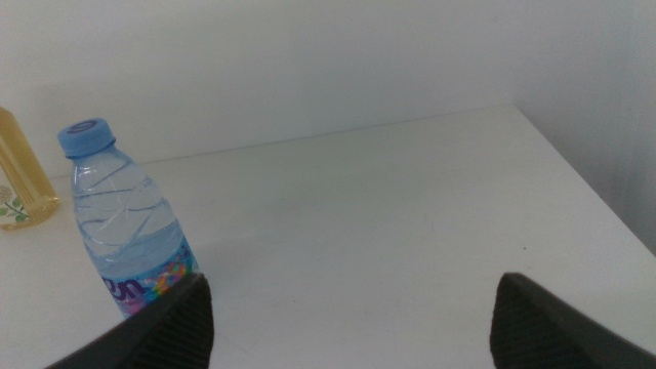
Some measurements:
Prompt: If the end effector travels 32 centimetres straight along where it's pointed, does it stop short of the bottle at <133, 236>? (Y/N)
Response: N

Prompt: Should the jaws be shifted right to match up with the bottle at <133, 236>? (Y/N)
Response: N

